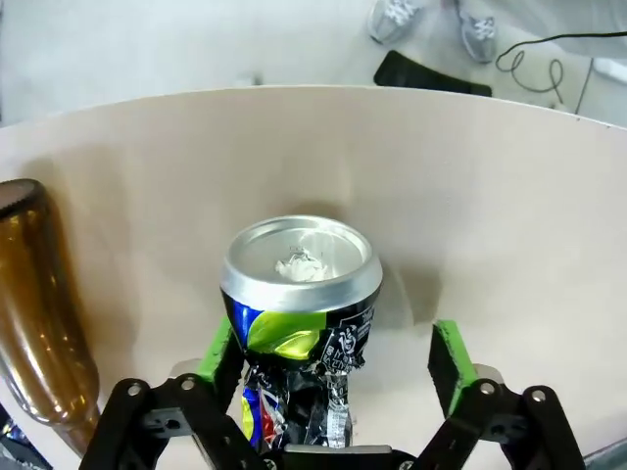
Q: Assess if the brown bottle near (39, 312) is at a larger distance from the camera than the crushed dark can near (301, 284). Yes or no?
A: Yes
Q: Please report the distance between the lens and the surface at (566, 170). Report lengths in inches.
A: 4.8 inches, roughly.
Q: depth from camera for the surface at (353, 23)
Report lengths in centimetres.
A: Approximately 87.0 centimetres.
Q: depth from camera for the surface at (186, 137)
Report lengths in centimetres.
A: About 12.1 centimetres.
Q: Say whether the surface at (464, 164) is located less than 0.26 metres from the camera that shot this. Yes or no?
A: Yes
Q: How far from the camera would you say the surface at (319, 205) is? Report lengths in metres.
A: Its depth is about 0.132 metres.
